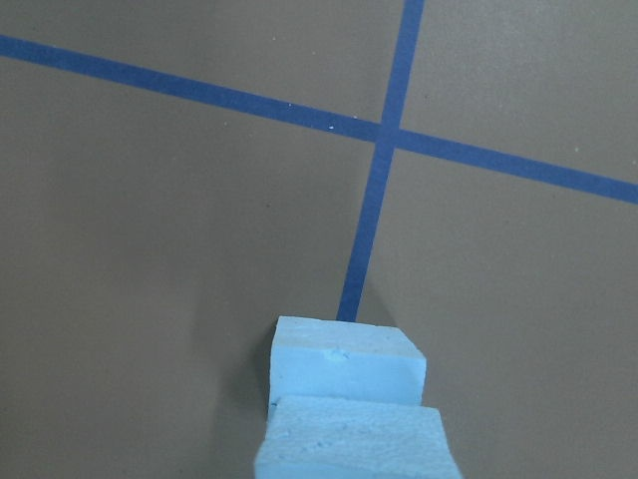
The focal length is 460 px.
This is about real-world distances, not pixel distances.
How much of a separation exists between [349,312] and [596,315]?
132 millimetres

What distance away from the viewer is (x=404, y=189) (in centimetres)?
23.9

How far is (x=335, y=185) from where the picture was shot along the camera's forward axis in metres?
0.237

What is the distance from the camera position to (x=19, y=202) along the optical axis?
231 mm

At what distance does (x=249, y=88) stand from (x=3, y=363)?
187 millimetres

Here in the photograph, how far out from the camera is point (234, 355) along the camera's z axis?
23.9 cm

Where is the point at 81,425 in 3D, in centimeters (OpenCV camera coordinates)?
(-12.2, 9.5, 23.7)

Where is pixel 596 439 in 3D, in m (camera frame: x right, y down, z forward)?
(0.150, 0.107, 0.249)

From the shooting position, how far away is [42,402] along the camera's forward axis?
0.773ft

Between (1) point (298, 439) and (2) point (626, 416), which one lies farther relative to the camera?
(2) point (626, 416)

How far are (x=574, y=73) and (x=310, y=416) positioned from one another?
0.217 meters

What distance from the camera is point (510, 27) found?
0.778ft

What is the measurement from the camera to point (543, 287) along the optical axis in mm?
244

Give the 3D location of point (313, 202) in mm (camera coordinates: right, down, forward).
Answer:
(-3, -20, 237)

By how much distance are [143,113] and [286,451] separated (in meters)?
0.178

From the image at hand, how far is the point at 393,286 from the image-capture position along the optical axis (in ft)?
0.790

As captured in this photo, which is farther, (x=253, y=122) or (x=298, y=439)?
(x=253, y=122)

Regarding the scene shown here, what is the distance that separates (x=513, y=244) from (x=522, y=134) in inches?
2.27

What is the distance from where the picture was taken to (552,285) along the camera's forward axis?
0.801ft

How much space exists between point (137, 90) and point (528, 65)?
0.200 meters
